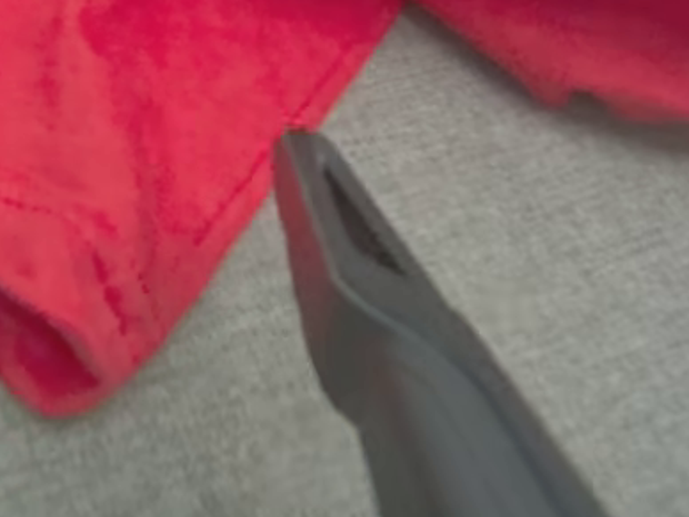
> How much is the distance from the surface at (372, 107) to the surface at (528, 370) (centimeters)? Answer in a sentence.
The actual distance between the surface at (372, 107) and the surface at (528, 370) is close to 4.6 cm.
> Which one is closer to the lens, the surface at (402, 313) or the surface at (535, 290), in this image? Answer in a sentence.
In the depth comparison of the surface at (402, 313) and the surface at (535, 290), the closer one is the surface at (402, 313).
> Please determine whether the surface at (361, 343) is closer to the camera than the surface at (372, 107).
yes
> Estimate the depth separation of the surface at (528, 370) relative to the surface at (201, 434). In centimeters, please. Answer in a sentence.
Taking the surface at (201, 434) as the reference, the surface at (528, 370) is farther away by 2.7 cm.
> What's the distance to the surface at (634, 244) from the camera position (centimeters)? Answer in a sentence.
In this image, the depth of the surface at (634, 244) is roughly 16.0 cm.
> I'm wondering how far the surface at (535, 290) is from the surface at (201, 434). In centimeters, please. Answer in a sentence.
A straight line from the surface at (201, 434) to the surface at (535, 290) would be 5.9 cm long.
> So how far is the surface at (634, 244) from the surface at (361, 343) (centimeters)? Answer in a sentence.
The distance separating the surface at (634, 244) and the surface at (361, 343) is roughly 9.0 cm.
